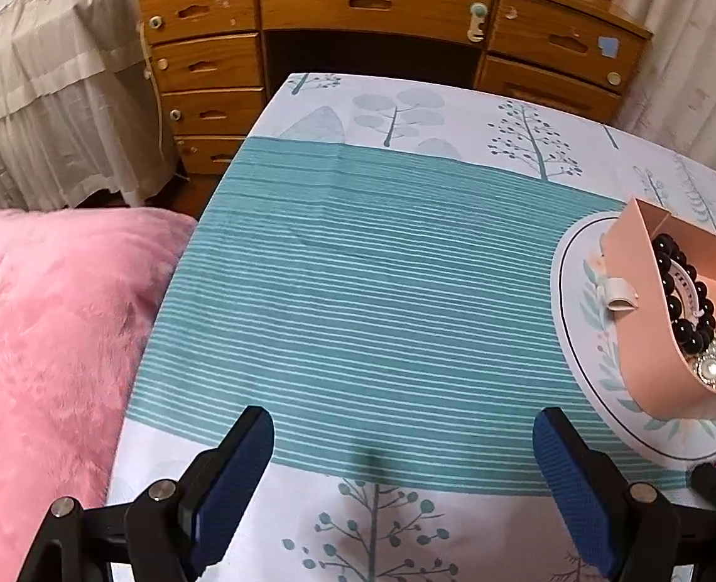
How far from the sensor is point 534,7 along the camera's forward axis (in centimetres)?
55.6

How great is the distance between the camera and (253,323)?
204 mm

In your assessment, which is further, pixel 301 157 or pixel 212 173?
pixel 212 173

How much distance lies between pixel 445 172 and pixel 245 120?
849mm

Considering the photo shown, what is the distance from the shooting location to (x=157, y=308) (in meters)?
0.415

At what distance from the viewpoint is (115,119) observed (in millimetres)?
841

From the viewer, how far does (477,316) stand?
20.6cm

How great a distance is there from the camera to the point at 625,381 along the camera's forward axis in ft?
0.589

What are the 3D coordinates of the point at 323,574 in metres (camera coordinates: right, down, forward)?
(-0.019, 0.123, 0.136)

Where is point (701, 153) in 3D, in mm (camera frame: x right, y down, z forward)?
(548, -239, 411)

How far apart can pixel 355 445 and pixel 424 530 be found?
0.051m

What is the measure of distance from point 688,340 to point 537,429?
0.156 m

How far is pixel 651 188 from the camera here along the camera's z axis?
0.915 feet

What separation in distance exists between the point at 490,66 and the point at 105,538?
90.2cm

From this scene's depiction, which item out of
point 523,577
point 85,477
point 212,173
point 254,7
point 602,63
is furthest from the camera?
point 212,173

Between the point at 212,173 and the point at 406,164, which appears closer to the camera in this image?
the point at 406,164

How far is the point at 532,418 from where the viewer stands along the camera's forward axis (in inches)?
6.82
